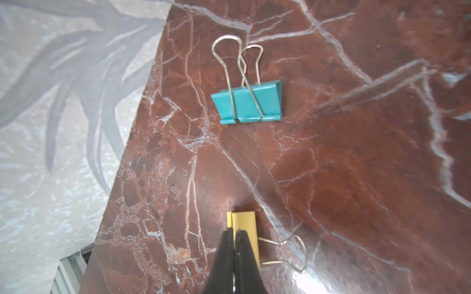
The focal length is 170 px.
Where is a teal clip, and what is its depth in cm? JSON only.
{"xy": [251, 103], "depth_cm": 12.1}
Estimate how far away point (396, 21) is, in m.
0.097
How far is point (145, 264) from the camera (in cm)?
19.2
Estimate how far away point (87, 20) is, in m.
0.185
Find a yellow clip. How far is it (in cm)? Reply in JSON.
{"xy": [241, 221], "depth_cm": 12.0}
